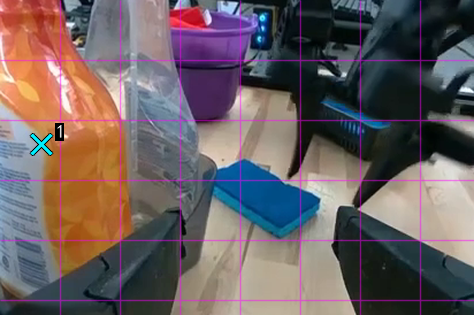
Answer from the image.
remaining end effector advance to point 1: 82 mm
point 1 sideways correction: Left: 105 mm
